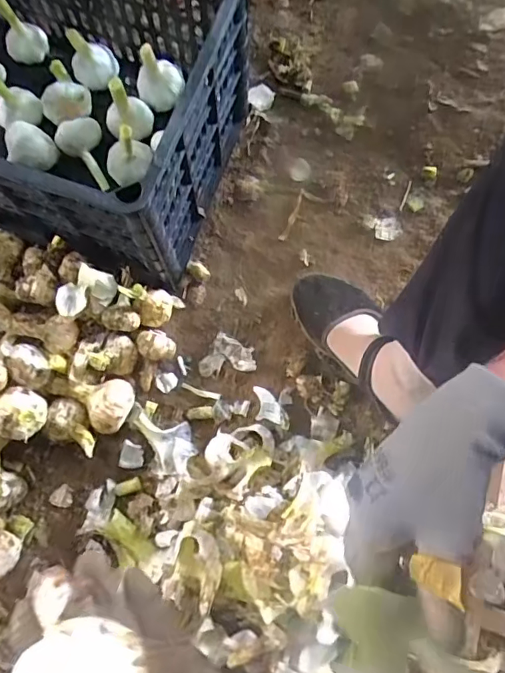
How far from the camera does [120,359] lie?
23.78 inches

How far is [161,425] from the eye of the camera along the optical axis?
0.614m

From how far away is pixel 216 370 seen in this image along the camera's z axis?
632 mm

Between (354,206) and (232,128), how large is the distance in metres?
0.197

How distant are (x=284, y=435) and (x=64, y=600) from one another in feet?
1.211

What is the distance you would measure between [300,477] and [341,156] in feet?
1.397

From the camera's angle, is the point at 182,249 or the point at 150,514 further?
the point at 182,249

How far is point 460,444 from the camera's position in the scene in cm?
27.1

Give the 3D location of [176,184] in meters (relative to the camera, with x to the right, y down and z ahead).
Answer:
(-0.081, -0.164, 0.543)

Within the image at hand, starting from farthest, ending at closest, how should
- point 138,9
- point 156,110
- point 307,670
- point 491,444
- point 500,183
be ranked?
point 156,110, point 138,9, point 307,670, point 500,183, point 491,444

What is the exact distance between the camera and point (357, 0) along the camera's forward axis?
0.720m

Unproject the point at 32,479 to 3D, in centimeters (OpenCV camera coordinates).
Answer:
(-26.9, 17.4, 61.6)

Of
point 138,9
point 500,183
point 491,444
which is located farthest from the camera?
point 138,9

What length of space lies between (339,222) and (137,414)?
360 millimetres

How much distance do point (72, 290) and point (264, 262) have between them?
240 mm

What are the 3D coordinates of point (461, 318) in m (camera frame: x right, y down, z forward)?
(0.173, -0.015, 0.419)

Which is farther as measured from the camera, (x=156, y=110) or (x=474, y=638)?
(x=156, y=110)

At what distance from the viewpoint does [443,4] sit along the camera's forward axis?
2.250 feet

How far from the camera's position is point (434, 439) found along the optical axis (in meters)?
0.276

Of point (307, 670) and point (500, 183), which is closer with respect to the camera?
point (500, 183)

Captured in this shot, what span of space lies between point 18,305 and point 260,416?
1.111 feet

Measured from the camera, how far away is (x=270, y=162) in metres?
0.691

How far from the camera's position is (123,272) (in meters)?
0.619
